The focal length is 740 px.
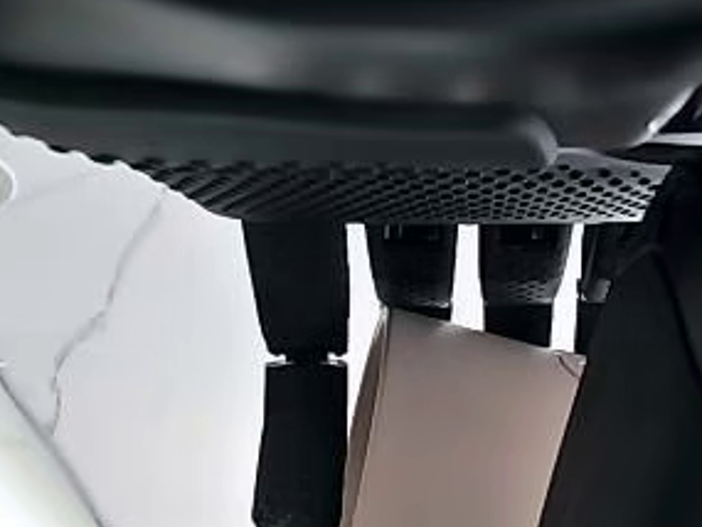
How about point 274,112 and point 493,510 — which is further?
point 493,510

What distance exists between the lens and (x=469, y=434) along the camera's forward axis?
135 mm

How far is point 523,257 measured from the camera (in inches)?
5.88

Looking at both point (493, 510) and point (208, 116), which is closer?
point (208, 116)

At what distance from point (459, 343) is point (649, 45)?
0.328 feet

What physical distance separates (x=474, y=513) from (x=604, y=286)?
5.4 cm

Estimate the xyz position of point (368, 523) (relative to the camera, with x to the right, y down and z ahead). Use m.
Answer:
(0.003, 0.046, 0.129)

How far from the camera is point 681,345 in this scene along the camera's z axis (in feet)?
0.187

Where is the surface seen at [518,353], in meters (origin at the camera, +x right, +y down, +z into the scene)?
(0.033, 0.017, 0.143)

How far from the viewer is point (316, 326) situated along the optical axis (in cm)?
15.5

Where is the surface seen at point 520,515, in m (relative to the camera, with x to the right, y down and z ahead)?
(0.031, 0.046, 0.129)

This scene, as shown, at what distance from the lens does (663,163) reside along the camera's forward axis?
7.6 centimetres

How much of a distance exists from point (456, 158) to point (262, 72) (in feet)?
0.056

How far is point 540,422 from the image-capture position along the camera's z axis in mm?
136

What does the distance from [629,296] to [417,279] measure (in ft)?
0.282

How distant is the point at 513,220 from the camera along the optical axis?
0.113 meters

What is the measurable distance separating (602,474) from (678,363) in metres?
0.015

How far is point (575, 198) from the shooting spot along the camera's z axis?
10.0 cm

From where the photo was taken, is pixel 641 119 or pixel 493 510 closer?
pixel 641 119

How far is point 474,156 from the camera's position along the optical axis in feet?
0.205
